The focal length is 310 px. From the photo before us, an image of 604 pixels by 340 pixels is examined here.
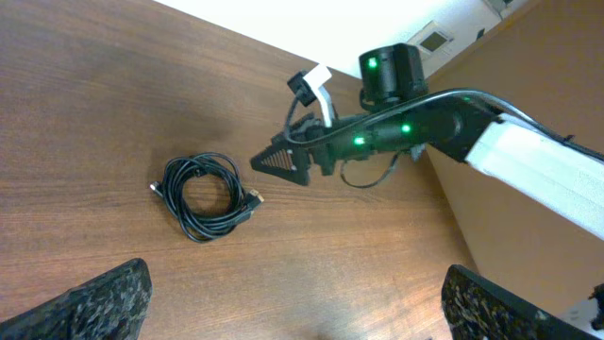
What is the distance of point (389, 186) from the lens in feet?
2.686

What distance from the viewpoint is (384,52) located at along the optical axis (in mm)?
355

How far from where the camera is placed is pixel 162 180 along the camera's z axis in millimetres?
426

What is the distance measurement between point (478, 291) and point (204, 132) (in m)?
0.505

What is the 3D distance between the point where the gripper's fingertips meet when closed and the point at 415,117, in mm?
288

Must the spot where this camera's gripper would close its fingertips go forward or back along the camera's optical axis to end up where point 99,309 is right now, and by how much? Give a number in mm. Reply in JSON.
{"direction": "back", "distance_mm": 24}

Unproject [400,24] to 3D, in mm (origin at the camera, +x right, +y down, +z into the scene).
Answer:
(262, -392, 816)

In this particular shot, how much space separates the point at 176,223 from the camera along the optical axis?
43.0cm

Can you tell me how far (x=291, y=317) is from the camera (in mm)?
476

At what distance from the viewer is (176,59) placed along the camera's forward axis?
0.559m

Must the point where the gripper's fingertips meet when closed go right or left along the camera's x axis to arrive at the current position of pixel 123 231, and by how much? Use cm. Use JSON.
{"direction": "left", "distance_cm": 22.6}

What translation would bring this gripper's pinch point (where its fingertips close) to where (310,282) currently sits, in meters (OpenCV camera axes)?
(0.015, 0.160, 0.433)

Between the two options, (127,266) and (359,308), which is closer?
(127,266)

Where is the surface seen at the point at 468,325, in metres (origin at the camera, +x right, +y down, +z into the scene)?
(0.046, 0.043, 0.084)

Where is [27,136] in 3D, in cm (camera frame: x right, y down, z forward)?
(-33.1, -4.1, 36.6)

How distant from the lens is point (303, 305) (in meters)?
0.499

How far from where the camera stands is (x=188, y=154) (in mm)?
490

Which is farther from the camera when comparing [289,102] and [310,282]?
[289,102]

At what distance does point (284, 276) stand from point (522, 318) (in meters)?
0.465

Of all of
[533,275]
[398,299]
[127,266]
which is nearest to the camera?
[127,266]

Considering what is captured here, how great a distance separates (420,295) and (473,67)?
0.730 metres

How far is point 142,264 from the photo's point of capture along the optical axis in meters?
0.090

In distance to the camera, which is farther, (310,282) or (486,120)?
(310,282)

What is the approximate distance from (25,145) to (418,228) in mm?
808

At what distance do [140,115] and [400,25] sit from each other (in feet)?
2.284

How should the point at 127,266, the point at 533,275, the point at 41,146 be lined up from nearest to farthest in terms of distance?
the point at 127,266 < the point at 41,146 < the point at 533,275

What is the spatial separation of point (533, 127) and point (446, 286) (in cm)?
28.1
